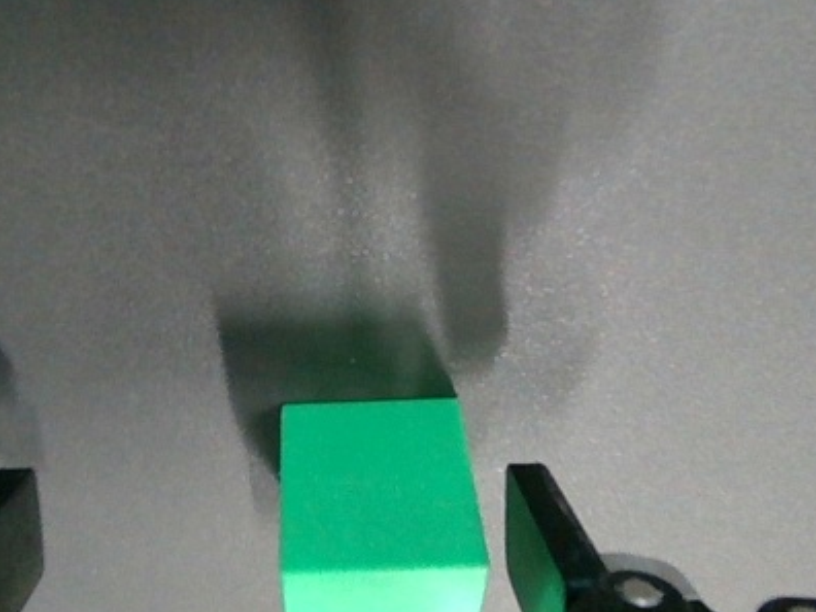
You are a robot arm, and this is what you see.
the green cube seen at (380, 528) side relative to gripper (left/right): right
